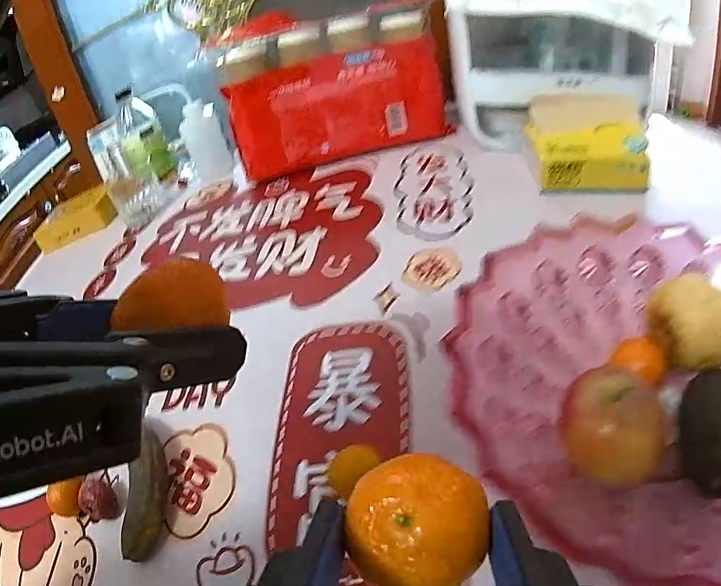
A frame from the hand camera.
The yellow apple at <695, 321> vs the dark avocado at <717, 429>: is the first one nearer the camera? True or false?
False.
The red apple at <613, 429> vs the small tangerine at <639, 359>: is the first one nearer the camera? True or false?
True.
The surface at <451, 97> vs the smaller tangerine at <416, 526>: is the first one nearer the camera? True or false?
False.
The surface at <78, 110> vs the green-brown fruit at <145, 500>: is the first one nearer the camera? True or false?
False.
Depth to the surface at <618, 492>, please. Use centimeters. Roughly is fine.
Approx. 20 centimeters.
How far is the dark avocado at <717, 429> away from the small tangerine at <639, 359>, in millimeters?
Approx. 67 millimeters.
